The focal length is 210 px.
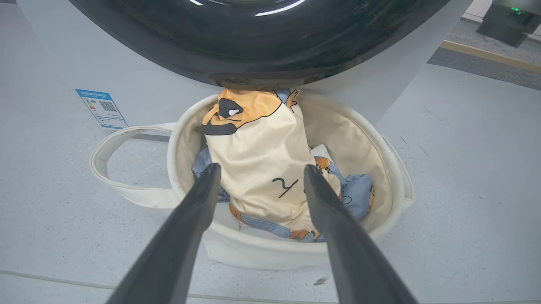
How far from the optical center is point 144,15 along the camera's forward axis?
0.243 m

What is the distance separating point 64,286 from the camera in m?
0.311

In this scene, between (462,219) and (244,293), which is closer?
(244,293)

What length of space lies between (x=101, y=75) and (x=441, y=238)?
767 mm

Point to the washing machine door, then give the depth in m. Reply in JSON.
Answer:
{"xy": [253, 42], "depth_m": 0.258}

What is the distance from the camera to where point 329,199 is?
0.078 m

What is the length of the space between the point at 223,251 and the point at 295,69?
0.262 m

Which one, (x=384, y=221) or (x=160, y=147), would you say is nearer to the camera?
(x=384, y=221)

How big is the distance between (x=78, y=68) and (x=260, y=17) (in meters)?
0.328

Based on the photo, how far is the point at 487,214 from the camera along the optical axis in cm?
51.6

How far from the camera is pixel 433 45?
0.933 feet

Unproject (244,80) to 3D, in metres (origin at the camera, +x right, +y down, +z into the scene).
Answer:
(-0.036, -0.096, 0.299)

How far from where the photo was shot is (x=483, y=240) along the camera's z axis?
1.544ft

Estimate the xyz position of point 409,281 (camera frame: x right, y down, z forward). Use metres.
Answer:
(0.273, 0.264, 0.393)

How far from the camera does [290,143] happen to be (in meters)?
0.275

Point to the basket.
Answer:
[253,253]

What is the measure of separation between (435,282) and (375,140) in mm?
344

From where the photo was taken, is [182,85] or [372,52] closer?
[372,52]

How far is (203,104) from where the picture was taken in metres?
0.303
